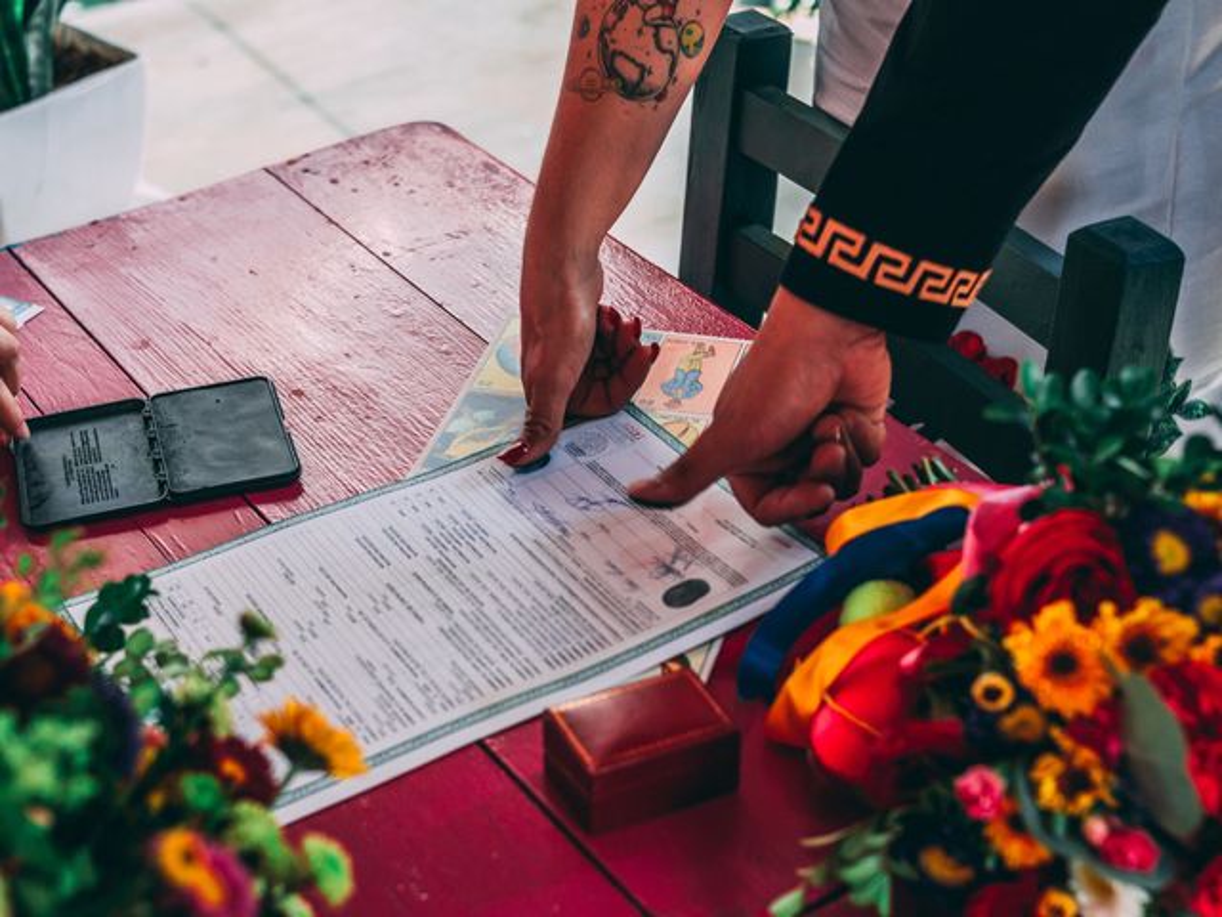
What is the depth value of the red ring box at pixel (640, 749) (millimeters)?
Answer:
795
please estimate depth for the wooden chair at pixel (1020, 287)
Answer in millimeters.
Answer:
1025
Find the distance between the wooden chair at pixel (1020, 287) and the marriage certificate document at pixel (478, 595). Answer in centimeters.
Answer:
30.3
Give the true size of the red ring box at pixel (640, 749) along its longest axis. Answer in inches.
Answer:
2.8
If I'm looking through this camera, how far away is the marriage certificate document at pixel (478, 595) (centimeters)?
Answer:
90.3
